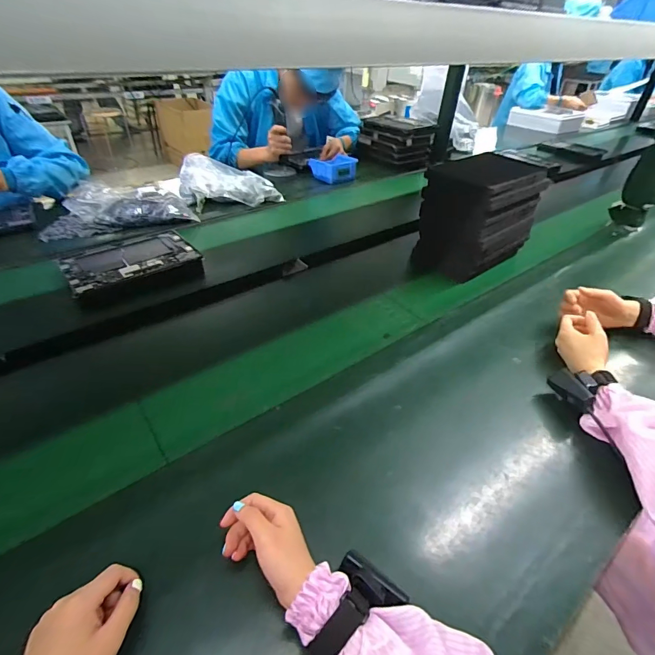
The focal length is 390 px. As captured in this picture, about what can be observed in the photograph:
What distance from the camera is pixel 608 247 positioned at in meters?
0.992

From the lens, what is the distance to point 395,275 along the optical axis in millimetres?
977

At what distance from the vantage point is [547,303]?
78.4cm

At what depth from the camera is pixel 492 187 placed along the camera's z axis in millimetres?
722

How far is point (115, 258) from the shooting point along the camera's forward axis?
2.588 feet

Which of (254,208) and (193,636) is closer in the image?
(193,636)

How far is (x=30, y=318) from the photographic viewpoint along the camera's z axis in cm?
80.3

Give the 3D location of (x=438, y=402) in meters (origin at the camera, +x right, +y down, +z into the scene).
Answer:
(0.165, 0.112, 0.576)

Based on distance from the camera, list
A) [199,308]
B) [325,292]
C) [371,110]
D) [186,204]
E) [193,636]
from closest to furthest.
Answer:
[193,636]
[199,308]
[325,292]
[186,204]
[371,110]

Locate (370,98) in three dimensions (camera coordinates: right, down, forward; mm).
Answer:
(203, -1079, 1820)

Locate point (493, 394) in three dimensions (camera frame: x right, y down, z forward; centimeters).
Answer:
(26.4, 10.7, 61.2)

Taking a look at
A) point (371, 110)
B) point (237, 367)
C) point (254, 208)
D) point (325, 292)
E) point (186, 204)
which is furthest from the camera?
point (371, 110)

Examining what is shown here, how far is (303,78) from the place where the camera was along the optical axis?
43.49 inches

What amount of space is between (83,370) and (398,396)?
0.486 m

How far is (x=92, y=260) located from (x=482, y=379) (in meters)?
0.773

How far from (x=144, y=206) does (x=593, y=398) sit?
99.4 cm

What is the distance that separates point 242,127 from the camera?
128.3 centimetres

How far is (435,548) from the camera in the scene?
43.9cm

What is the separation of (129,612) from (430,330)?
567 mm

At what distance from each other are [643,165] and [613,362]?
586mm

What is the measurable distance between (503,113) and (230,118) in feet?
5.591

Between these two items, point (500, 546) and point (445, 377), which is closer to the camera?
point (500, 546)

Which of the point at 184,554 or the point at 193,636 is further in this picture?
the point at 184,554
